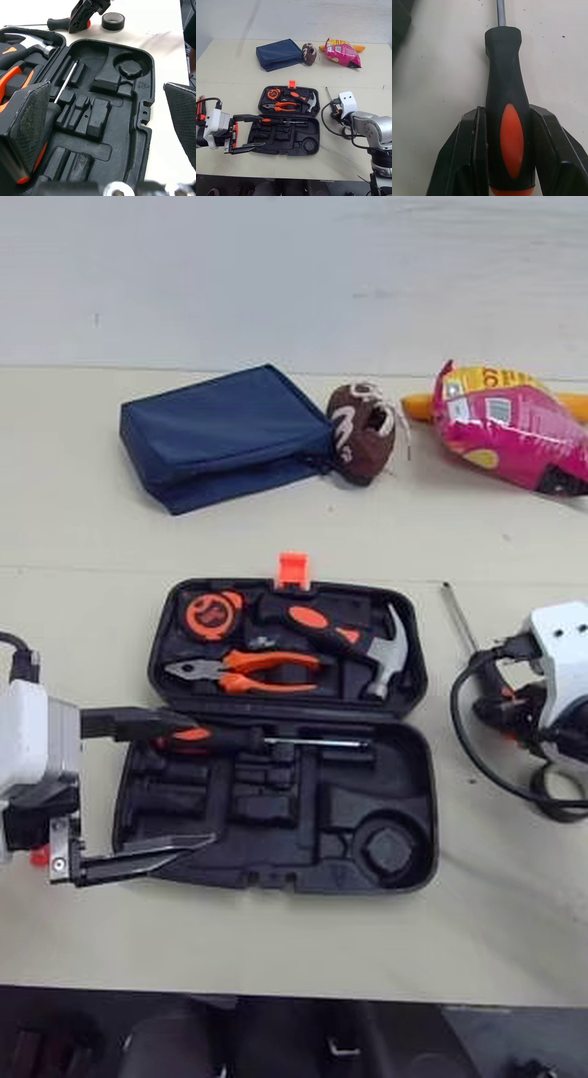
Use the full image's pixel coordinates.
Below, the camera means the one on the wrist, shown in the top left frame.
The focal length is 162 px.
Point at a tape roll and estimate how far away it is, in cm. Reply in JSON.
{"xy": [112, 20], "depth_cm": 36.9}
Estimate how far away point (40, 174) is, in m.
0.163
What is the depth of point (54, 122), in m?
0.193
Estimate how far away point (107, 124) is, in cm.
20.7
